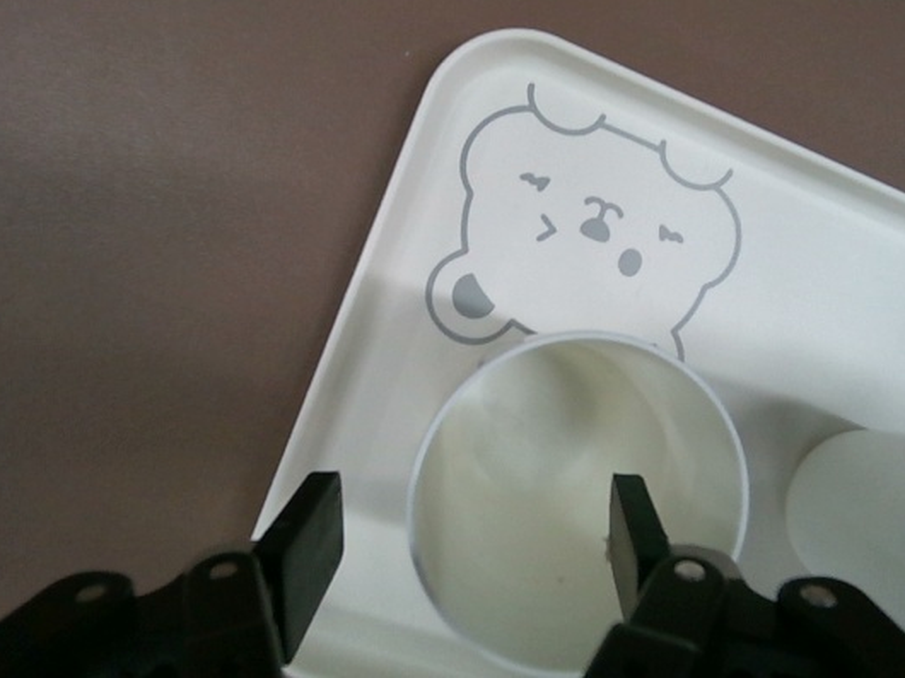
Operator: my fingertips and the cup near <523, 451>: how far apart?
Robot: The cup near <523, 451> is 5.9 cm away.
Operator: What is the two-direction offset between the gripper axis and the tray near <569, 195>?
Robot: The gripper should go 2.8 cm to the right and 8.4 cm up.
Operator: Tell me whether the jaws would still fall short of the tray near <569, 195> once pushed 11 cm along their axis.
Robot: No.
